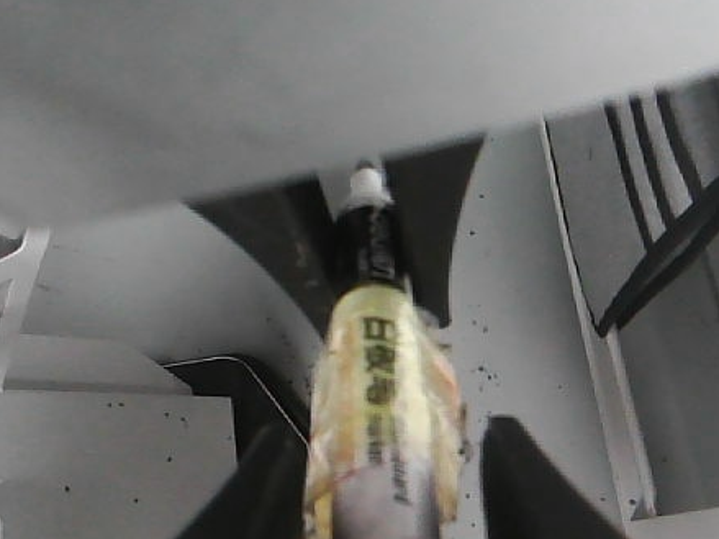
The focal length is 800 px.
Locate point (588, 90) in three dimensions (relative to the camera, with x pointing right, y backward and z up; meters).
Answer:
(0.025, -0.086, 0.019)

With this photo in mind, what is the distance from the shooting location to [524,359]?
3.603ft

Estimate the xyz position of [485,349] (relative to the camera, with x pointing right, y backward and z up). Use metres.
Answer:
(0.175, -1.106, -0.111)

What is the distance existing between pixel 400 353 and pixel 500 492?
0.131 ft

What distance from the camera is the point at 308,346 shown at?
3.687ft

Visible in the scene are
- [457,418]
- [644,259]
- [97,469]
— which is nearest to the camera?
[457,418]

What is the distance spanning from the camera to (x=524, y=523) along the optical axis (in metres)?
0.084

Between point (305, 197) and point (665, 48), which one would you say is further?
point (305, 197)

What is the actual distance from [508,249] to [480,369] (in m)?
0.182

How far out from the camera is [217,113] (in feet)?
0.267

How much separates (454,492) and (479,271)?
104.0 centimetres

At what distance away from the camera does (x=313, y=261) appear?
142 millimetres

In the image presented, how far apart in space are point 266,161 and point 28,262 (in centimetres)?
43.6

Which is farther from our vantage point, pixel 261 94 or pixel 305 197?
pixel 305 197

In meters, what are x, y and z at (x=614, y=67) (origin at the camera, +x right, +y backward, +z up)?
(0.027, -0.083, 0.021)

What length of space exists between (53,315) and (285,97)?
116.2 cm

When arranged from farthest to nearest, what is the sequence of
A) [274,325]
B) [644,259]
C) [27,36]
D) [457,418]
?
1. [274,325]
2. [644,259]
3. [457,418]
4. [27,36]

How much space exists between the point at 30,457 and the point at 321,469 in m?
0.520

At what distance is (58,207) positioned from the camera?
94 millimetres

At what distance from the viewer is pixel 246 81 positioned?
76 millimetres

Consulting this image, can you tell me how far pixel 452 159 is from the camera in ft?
0.417

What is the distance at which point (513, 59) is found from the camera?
0.262 feet

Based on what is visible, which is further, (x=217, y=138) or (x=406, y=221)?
(x=406, y=221)
